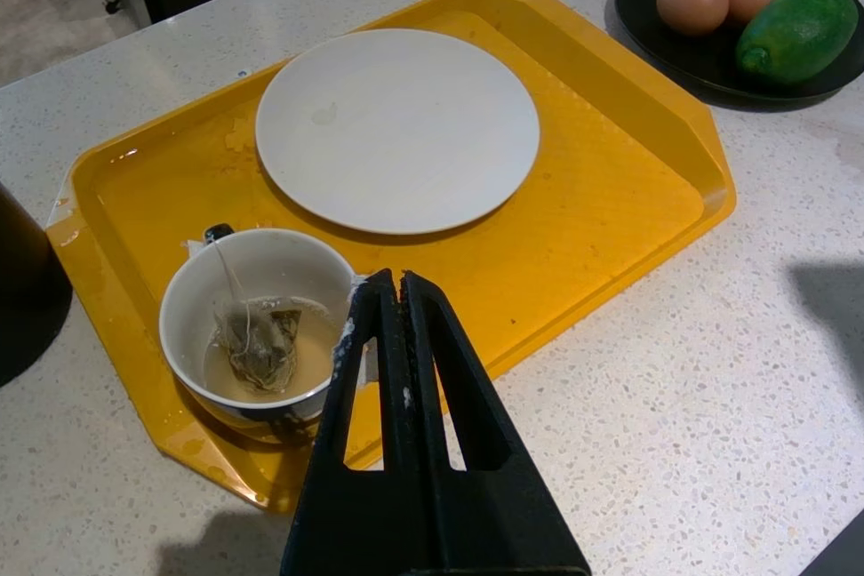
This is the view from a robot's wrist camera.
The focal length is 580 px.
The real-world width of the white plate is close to 20 cm.
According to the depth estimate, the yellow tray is 41 cm from the camera.
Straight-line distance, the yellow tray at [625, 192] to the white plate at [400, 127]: 17 cm.
